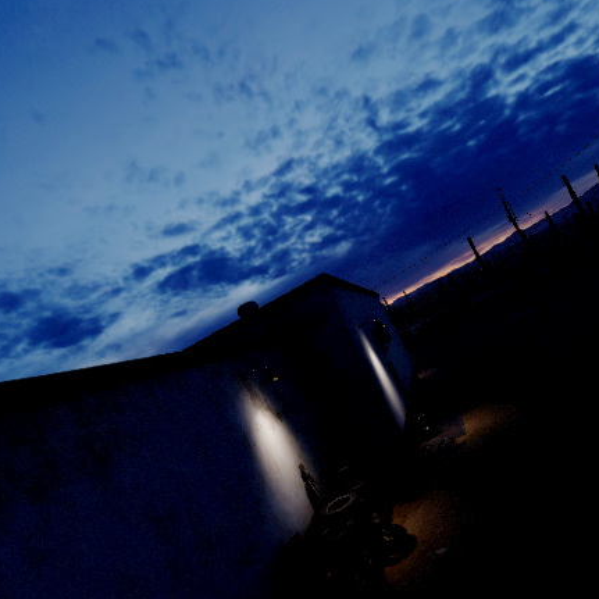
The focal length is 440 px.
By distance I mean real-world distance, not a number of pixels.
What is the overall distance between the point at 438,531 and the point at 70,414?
18.1ft

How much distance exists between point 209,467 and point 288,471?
7.62ft

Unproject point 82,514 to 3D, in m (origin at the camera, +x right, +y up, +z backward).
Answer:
(-1.86, -1.88, -3.76)

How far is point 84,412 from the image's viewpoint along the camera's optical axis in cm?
439

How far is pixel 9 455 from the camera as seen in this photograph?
11.5ft

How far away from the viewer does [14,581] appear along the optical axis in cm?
304

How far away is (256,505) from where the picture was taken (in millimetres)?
6155

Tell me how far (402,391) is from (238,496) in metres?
9.80

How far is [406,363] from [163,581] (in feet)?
55.9

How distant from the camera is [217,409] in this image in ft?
21.6

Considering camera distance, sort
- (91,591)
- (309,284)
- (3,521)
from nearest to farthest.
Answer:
1. (3,521)
2. (91,591)
3. (309,284)

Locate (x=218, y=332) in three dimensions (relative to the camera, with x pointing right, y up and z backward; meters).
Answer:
(-2.00, -0.93, -11.21)

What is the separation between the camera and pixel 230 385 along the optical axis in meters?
7.32

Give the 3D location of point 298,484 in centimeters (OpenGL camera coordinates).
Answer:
(-3, -336, -766)

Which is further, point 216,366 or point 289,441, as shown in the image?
point 289,441

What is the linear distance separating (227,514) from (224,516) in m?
0.07

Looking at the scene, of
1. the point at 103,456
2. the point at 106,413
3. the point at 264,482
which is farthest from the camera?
the point at 264,482

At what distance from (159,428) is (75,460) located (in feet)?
4.16

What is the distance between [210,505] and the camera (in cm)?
528

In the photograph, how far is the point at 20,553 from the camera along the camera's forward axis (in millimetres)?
3168

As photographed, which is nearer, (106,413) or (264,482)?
(106,413)

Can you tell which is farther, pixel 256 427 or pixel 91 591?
pixel 256 427

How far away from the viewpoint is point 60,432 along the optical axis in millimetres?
4027
